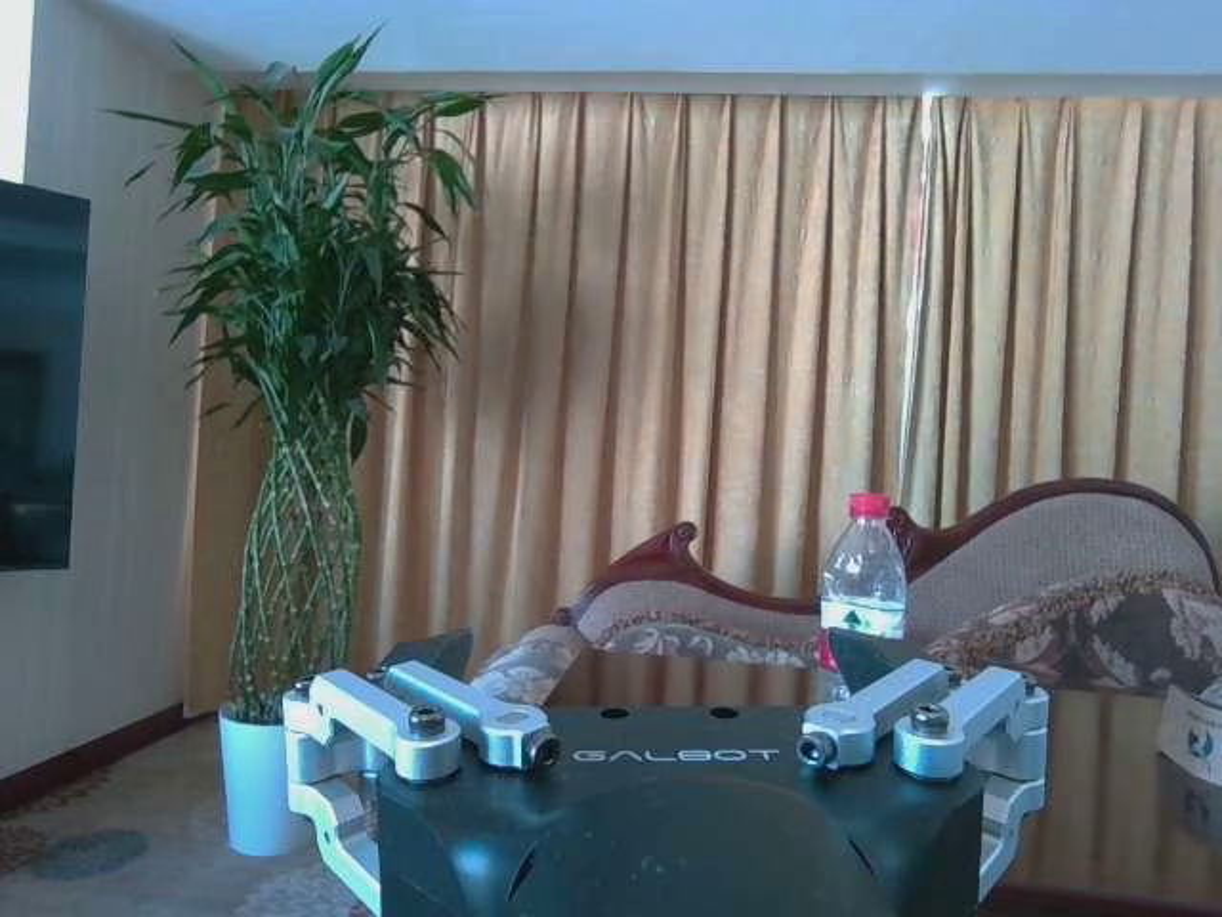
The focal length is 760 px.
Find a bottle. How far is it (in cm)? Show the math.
Pixel: (863, 583)
Opposite edges: (822, 596), (906, 600)
Size in pixels = sqrt((906 - 822)**2 + (600 - 596)**2) = 84 px
True size ~ 6.5 cm
Distance from the camera = focal length * true size / size in pixels = 760 * 6.5 / 84 = 58.8 cm
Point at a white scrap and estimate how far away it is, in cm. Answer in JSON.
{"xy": [1190, 726], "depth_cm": 60.6}
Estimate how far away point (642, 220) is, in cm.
259.0
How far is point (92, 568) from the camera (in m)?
2.268
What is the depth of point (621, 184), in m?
2.597
